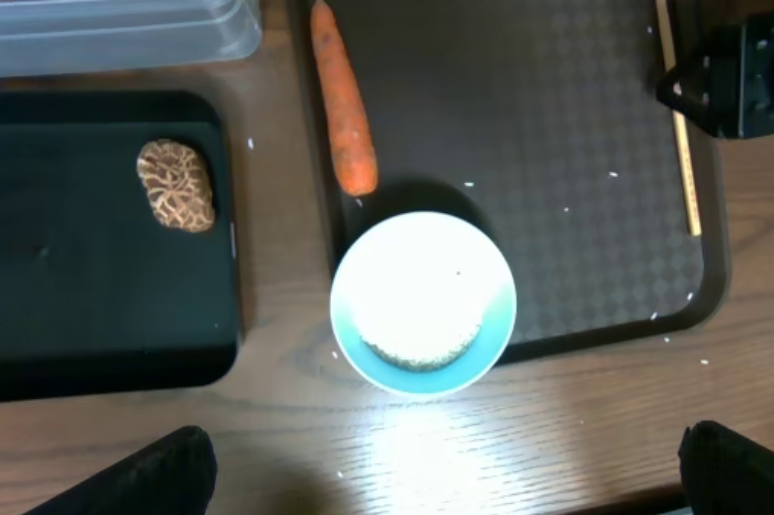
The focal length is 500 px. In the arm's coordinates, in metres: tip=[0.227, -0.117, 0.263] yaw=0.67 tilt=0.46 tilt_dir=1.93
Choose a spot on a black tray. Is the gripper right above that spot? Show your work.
Black tray: pixel (47, 303)
Where the gripper would land: (392, 313)
Error right in the picture ≈ -0.233 m
Error up in the picture ≈ 0.007 m
Picture right, in the arm's axes = (cos(yaw), sin(yaw)) = (cos(0.67), sin(0.67)) = (0.784, 0.621)
Picture up, in the arm's axes = (-sin(yaw), cos(yaw)) = (-0.621, 0.784)
Move = error right * picture right + error up * picture up = -0.233 * (0.784, 0.621) + 0.007 * (-0.621, 0.784) = (-0.187, -0.139) m
Goal = tip + move = (0.227, -0.117) + (-0.187, -0.139) = (0.040, -0.256) m
Length of the move = sqrt((-0.187)^2 + (-0.139)^2) = 0.233 m
Lined up (within 0.02 m)? 0.233 >= 0.02, so no
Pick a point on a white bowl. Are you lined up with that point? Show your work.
White bowl: pixel (422, 302)
Where the gripper would land: (392, 313)
Error right in the picture ≈ 0.022 m
Error up in the picture ≈ 0.008 m
Picture right, in the arm's axes = (cos(yaw), sin(yaw)) = (cos(0.67), sin(0.67)) = (0.784, 0.621)
Picture up, in the arm's axes = (-sin(yaw), cos(yaw)) = (-0.621, 0.784)
Move = error right * picture right + error up * picture up = 0.022 * (0.784, 0.621) + 0.008 * (-0.621, 0.784) = (0.012, 0.020) m
Goal = tip + move = (0.227, -0.117) + (0.012, 0.020) = (0.239, -0.097) m
Length of the move = sqrt(0.012^2 + 0.020^2) = 0.023 m
Lined up (within 0.02 m)? 0.023 >= 0.02, so no
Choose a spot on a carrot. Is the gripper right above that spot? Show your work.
Carrot: pixel (345, 107)
Where the gripper would land: (392, 313)
Error right in the picture ≈ -0.033 m
Error up in the picture ≈ 0.141 m
Picture right, in the arm's axes = (cos(yaw), sin(yaw)) = (cos(0.67), sin(0.67)) = (0.784, 0.621)
Picture up, in the arm's axes = (-sin(yaw), cos(yaw)) = (-0.621, 0.784)
Move = error right * picture right + error up * picture up = -0.033 * (0.784, 0.621) + 0.141 * (-0.621, 0.784) = (-0.113, 0.090) m
Goal = tip + move = (0.227, -0.117) + (-0.113, 0.090) = (0.114, -0.027) m
Length of the move = sqrt((-0.113)^2 + 0.090^2) = 0.144 m
Lined up (within 0.02 m)? 0.144 >= 0.02, so no
